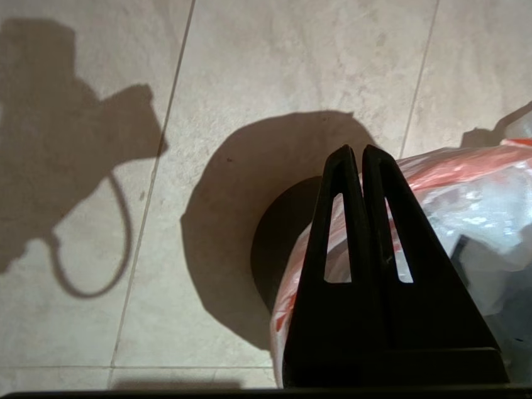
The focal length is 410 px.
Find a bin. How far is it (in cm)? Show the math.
Position in the image: (272, 248)
Edges: (255, 288), (302, 180)
Size in the image = √((302 − 255)² + (288 − 180)²) = 118 px
Real size ≈ 14.6 cm
Distance = focal length × real size / size in the image = 410 × 14.6 / 118 = 50.7 cm
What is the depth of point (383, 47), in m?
0.538
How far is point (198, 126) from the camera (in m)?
0.461
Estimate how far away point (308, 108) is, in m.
0.509
